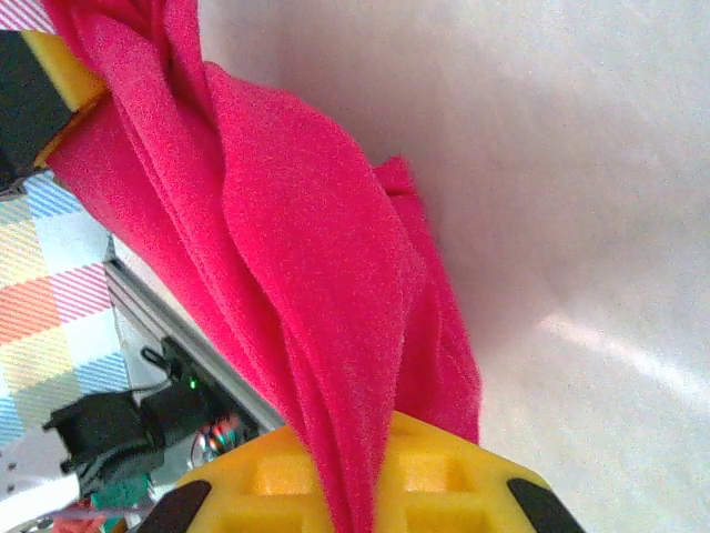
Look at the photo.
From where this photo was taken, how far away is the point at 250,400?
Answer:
43.3 centimetres
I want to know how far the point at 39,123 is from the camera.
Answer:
18.7 centimetres
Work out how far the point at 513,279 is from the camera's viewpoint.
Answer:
19.1 centimetres
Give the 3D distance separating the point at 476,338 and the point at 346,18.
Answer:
17.0 centimetres
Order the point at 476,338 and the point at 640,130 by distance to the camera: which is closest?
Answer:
the point at 640,130
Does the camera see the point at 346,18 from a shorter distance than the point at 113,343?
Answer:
yes
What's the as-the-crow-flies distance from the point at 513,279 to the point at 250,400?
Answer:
32.2 centimetres
